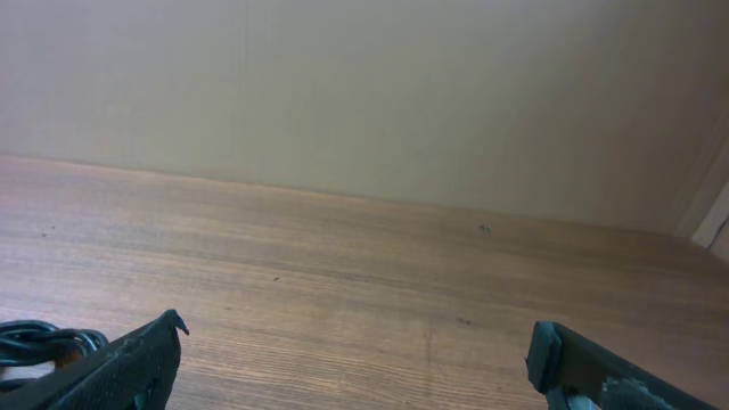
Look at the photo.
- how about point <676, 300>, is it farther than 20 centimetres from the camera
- yes
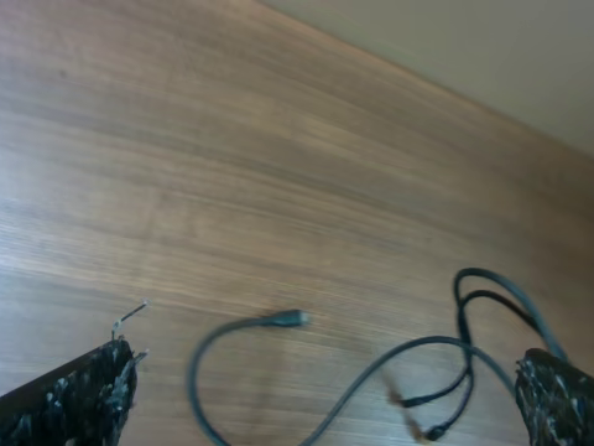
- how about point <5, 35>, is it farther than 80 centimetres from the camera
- no
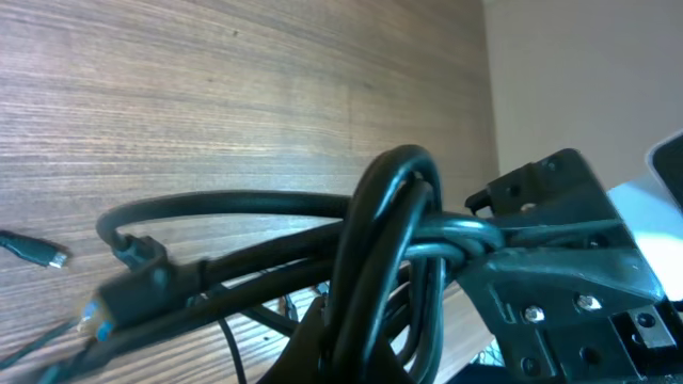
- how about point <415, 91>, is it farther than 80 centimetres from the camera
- no
